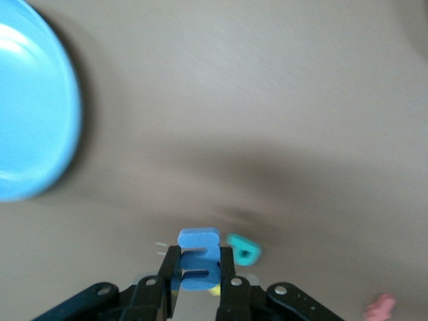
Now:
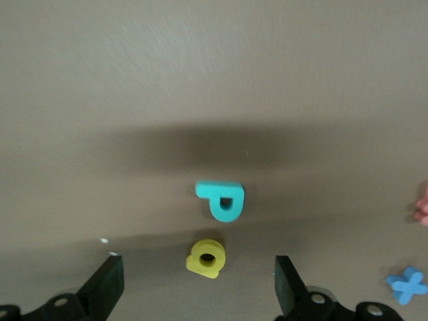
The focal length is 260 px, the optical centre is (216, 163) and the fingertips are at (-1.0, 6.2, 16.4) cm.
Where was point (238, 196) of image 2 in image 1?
[254, 253]
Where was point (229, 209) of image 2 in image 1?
[246, 258]
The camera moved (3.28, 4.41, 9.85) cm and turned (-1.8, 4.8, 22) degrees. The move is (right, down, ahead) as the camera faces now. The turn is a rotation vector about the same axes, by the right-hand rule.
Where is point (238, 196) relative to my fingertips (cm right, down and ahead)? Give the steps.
In image 1: (254, 253)
Lens distortion: small
With the camera's turn undone = (254, 253) rotated by (1.8, -4.8, -22) degrees = (261, 227)
Parallax in y = 227 - 196 = 31 px
Pixels from centre = 227 - 163 = 64 px
Depth = (focal length · move down - pixels from centre · move ahead) / parallax = (260 · 4.41 - 64 · 9.85) / 31 = (1146.6 - 630.4) / 31 = 516.2 / 31 = 16.7 cm
Right of the camera = (x - centre x) · depth / focal length = (238 - 216) · 16.7 / 260 = 1.4 cm
Down from the camera = (y - centre y) · depth / focal length = (196 - 163) · 16.7 / 260 = 2.1 cm
Offset = (right, down, depth) - fingertips = (1.4, 2.1, 16.7) - (-1.0, 6.2, 16.4) = (2.4, -4.1, 0.3) cm
Between the fingers? no
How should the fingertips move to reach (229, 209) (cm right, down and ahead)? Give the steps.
In image 1: (246, 258)
Lens distortion: small
With the camera's turn undone = (246, 258) rotated by (1.8, -4.8, -22) degrees = (255, 234)
Parallax in x = 255 - 229 = 26 px
Pixels from centre = 255 - 216 = 39 px
Depth = (focal length · move right - pixels from centre · move ahead) / parallax = (260 · 3.28 - 39 · 9.85) / 26 = (852.8 - 384.15) / 26 = 468.65 / 26 = 18.0 cm
Right of the camera = (x - centre x) · depth / focal length = (229 - 216) · 18.0 / 260 = 0.9 cm
Down from the camera = (y - centre y) · depth / focal length = (209 - 163) · 18.0 / 260 = 3.2 cm
Offset = (right, down, depth) - fingertips = (0.9, 3.2, 18.0) - (-1.0, 6.2, 16.4) = (1.9, -3.0, 1.6) cm
Between the fingers? no
